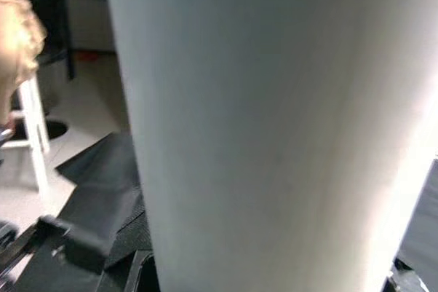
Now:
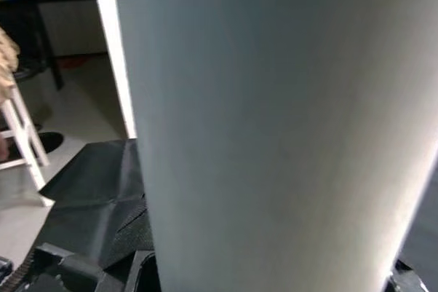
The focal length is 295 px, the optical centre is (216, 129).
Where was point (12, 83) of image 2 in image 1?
[35, 65]
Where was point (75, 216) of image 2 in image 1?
[99, 197]
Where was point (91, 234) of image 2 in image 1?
[114, 216]
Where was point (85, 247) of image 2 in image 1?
[109, 226]
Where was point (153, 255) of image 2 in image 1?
on the gripper
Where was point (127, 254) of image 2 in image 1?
on the gripper
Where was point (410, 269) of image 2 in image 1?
on the gripper
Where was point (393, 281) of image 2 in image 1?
on the gripper
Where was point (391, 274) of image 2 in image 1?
on the gripper
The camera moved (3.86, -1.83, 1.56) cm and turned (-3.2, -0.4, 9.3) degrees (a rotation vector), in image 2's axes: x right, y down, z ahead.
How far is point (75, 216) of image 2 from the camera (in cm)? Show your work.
Same point in image 1: (99, 197)
Lens distortion: small
Corrected for the turn = (99, 197) rotated by (3.2, 0.4, -9.3) degrees = (114, 197)
Parallax in x = 114 - 75 = 39 px
Pixels from centre = 114 - 216 = -102 px
Depth = (focal length * move right - pixels from centre * move ahead) / parallax = (295 * 3.86 - (-102) * 1.56) / 39 = (1138.7 - (-159.12)) / 39 = 1297.82 / 39 = 33.3 cm
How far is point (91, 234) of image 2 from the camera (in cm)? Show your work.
Same point in image 1: (114, 216)
Lens distortion: small
Corrected for the turn = (114, 216) rotated by (3.2, 0.4, -9.3) degrees = (132, 213)
Parallax in x = 132 - 91 = 41 px
Pixels from centre = 132 - 216 = -84 px
Depth = (focal length * move right - pixels from centre * move ahead) / parallax = (295 * 3.86 - (-84) * 1.56) / 41 = (1138.7 - (-131.04)) / 41 = 1269.74 / 41 = 31.0 cm
